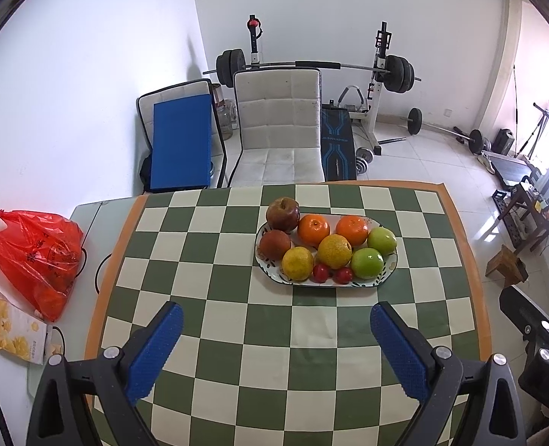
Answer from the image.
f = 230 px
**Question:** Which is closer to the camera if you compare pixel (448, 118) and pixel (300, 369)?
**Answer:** That would be pixel (300, 369).

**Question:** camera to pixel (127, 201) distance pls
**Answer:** Roughly 595 mm from the viewpoint.

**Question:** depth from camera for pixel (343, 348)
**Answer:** The depth is 341 mm.

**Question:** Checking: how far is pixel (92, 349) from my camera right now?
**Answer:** It's about 338 mm away.

